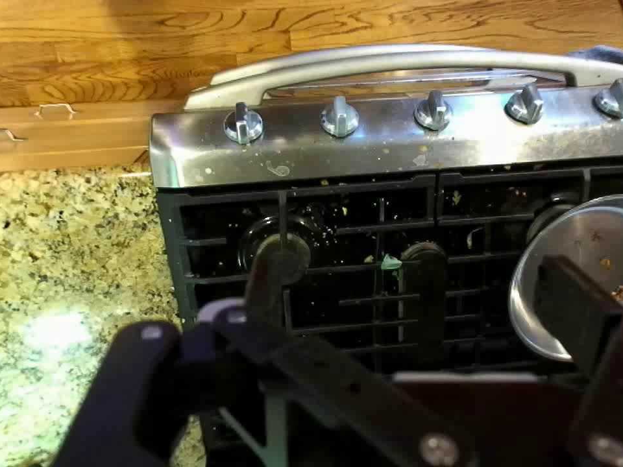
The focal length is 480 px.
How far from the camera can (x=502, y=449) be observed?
7.9 cm

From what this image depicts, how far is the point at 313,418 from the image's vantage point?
0.293 ft

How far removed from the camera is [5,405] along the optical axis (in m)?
0.723

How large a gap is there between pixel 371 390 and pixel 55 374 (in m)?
0.758

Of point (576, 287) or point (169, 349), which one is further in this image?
point (576, 287)

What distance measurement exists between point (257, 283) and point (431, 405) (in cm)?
6.1

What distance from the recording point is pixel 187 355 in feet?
0.363

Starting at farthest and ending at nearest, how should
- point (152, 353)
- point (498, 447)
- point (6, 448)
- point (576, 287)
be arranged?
point (6, 448) → point (576, 287) → point (152, 353) → point (498, 447)

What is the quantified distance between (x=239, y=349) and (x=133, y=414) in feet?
0.089

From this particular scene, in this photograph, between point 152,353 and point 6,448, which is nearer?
point 152,353

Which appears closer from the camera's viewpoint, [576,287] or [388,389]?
[388,389]

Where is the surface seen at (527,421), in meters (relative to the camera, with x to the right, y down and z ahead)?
(0.039, 0.034, 0.085)

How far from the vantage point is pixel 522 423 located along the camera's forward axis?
0.277ft

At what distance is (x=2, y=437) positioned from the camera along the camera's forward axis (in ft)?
2.451

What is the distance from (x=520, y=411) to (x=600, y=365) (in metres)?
0.020

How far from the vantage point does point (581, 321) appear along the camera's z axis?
0.133m

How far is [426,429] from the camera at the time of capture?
2.83 inches

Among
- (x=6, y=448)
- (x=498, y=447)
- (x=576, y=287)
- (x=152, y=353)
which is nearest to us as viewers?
(x=498, y=447)

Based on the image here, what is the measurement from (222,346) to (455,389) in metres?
0.053

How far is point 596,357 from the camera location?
0.418 ft

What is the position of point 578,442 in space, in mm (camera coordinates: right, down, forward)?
(40, 31, 71)

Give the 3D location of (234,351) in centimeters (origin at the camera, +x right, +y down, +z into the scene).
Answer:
(-1.7, 2.7, 10.8)

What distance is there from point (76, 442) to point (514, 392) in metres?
0.080
